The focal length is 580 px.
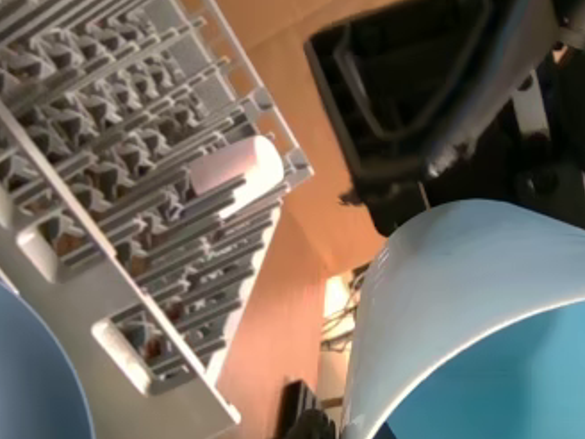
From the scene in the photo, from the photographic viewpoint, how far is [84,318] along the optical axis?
36.4 centimetres

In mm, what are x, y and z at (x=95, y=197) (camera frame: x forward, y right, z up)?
(494, -162, 18)

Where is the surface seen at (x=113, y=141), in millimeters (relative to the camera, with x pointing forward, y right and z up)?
(451, -135, 58)

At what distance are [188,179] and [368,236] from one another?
436 mm

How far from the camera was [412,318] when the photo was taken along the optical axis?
92 millimetres

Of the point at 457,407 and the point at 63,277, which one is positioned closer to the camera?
the point at 457,407

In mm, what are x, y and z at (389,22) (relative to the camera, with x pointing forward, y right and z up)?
(144, 24, 49)

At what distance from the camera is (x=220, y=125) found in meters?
0.657

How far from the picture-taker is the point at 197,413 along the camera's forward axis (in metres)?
0.382

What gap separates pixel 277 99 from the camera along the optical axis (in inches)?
35.45

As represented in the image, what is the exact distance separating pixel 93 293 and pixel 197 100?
0.440 m

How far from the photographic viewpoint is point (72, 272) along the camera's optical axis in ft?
1.174

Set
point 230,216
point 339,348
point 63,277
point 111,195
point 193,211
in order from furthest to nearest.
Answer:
point 339,348
point 230,216
point 193,211
point 111,195
point 63,277

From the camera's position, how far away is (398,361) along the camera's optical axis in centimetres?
8.0

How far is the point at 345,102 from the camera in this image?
12.7cm

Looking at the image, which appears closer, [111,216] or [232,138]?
[111,216]

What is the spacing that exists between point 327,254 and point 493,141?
2.692 ft

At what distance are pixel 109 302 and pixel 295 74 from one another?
0.597 m

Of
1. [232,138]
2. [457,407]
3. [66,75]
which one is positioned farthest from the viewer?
[232,138]

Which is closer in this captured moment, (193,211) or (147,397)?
(147,397)

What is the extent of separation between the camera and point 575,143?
0.181 meters

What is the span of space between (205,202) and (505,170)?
0.444 meters

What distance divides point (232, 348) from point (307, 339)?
205 mm
